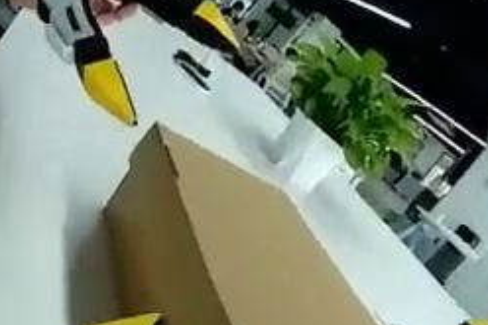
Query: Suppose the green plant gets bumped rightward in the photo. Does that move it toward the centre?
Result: no
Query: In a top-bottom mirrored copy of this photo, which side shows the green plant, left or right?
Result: right
